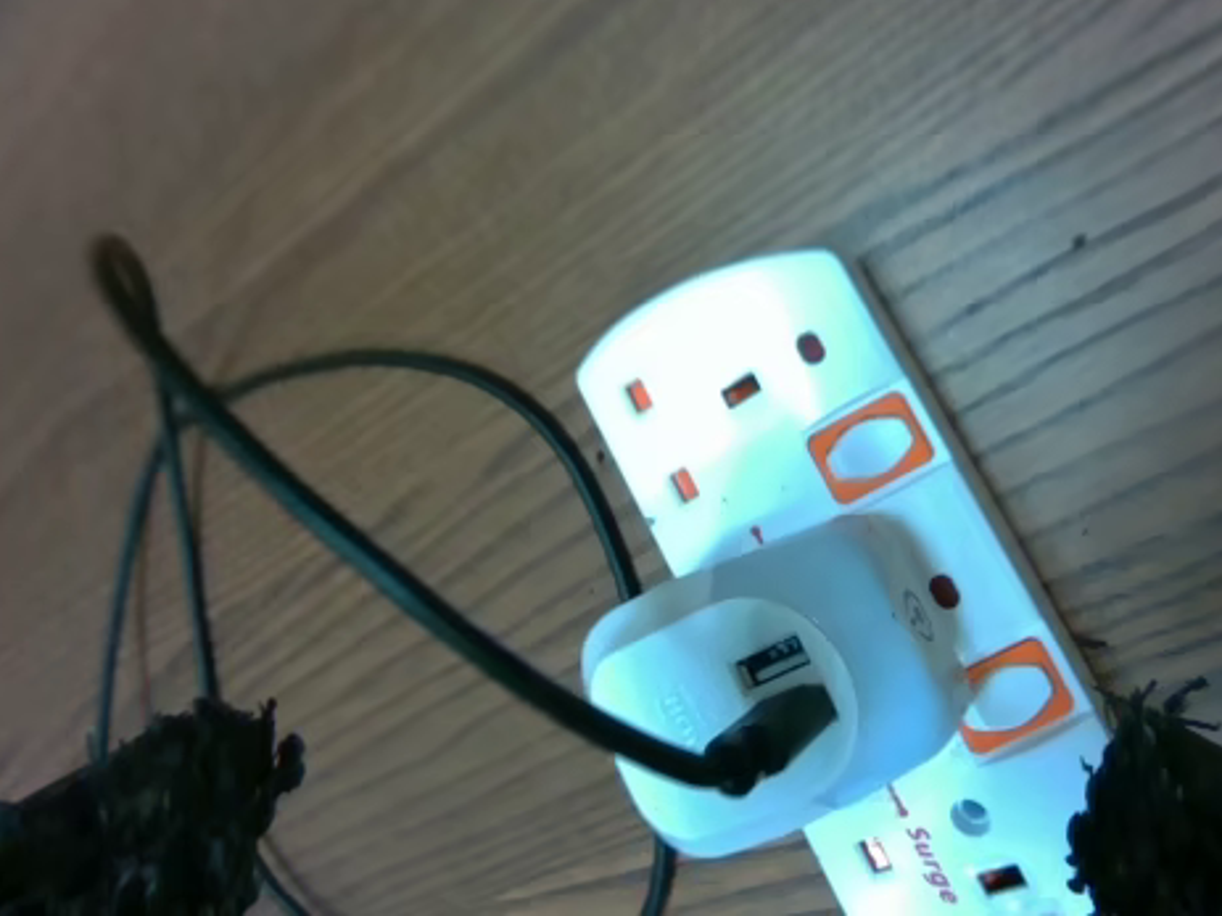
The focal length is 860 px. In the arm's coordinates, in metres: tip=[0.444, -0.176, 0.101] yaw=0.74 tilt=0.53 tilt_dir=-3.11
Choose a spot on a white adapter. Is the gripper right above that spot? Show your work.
White adapter: pixel (801, 613)
Where the gripper would land: (820, 623)
Error right in the image ≈ -0.004 m
Error up in the image ≈ 0.001 m
Image right, in the arm's axes = (cos(yaw), sin(yaw)) = (cos(0.74), sin(0.74)) = (0.738, 0.674)
Image up, in the arm's axes = (-sin(yaw), cos(yaw)) = (-0.674, 0.738)
Move = error right × image right + error up × image up = -0.004 × (0.738, 0.674) + 0.001 × (-0.674, 0.738) = (-0.004, -0.002) m
New position = tip + move = (0.444, -0.176) + (-0.004, -0.002) = (0.440, -0.178) m
Distance to move = √((-0.004)² + (-0.002)²) = 0.004 m
Lined up (within 0.02 m)? 0.004 < 0.02, so yes
